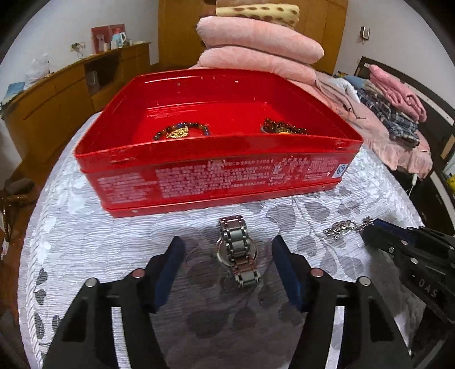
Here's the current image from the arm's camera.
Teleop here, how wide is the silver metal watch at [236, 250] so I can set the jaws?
0.03 m

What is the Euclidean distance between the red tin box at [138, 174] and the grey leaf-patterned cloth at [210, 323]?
0.10 m

